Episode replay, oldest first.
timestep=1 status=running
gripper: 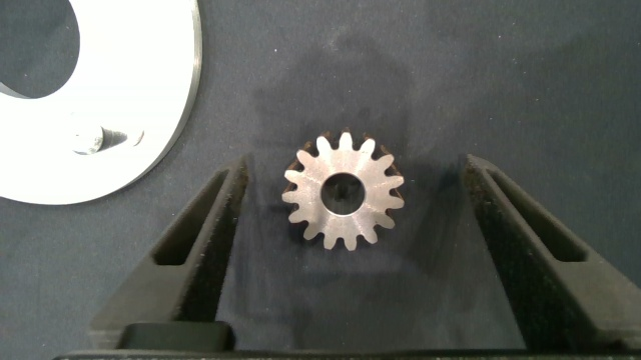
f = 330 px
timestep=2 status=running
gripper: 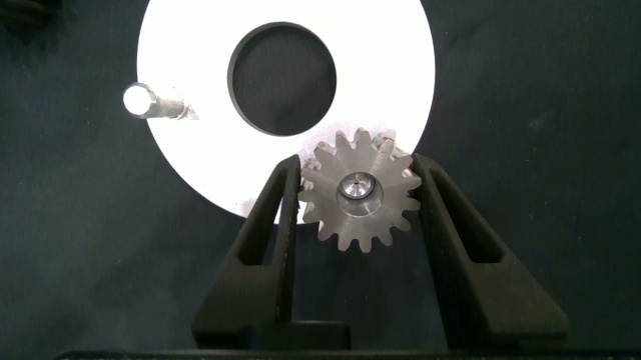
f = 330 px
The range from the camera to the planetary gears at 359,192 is 114 mm.
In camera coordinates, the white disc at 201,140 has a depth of 159 mm.
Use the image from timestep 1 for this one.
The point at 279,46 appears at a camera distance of 128 mm.
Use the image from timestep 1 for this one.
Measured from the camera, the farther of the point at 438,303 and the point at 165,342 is the point at 438,303.
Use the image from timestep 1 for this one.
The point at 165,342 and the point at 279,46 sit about 107 mm from each other.
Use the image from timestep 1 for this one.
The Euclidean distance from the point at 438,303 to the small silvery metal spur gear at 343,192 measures 68 mm.
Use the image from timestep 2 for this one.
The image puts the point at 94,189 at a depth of 178 mm.
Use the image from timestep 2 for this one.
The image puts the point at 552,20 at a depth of 145 mm.
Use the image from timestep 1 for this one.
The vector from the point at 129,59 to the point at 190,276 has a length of 94 mm.
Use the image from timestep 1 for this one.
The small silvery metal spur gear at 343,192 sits 138 mm from the camera.
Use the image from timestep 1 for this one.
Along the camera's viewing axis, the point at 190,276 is 76 mm out.
